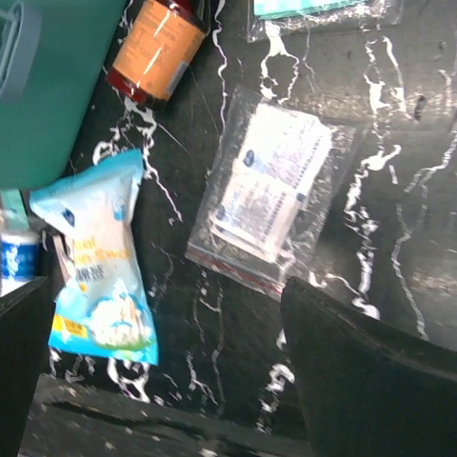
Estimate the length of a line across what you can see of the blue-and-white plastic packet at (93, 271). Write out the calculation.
Real span ≈ 15.0 cm
Edges: (85, 170), (100, 356)
Apparent span = sqrt((100 - 85)^2 + (356 - 170)^2) = 187 px
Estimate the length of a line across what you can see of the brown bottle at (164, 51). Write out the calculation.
Real span ≈ 4.1 cm
Edges: (130, 32), (187, 65)
Apparent span = sqrt((187 - 130)^2 + (65 - 32)^2) = 66 px
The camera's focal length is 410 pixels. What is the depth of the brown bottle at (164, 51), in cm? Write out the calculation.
Depth = focal length * real span / apparent span = 410 * 4.1 / 66 = 25.5 cm
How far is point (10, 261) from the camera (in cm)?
35.0
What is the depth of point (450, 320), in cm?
24.7
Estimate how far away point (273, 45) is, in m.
0.265
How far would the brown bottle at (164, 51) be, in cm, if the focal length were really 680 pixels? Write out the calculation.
Depth = focal length * real span / apparent span = 680 * 4.1 / 66 = 42.2 cm
